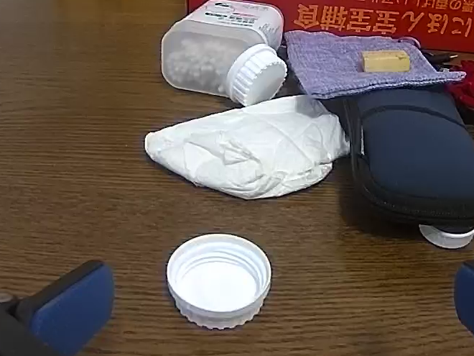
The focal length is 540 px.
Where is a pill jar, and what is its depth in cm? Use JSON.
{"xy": [217, 44], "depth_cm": 33.1}
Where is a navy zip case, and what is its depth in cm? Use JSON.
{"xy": [414, 156], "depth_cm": 25.3}
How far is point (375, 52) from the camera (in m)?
0.373
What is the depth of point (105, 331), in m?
0.193
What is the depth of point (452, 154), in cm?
25.8
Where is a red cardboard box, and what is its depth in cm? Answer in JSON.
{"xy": [347, 8], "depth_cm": 42.6}
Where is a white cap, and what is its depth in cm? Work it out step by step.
Location: (219, 280)
Endpoints: (166, 281), (271, 281)
Apparent size = 271 - 166 = 105 px
Physical size ≈ 4.1 cm
Distance = focal length * physical size / apparent size = 540 * 4.1 / 105 = 21.1 cm
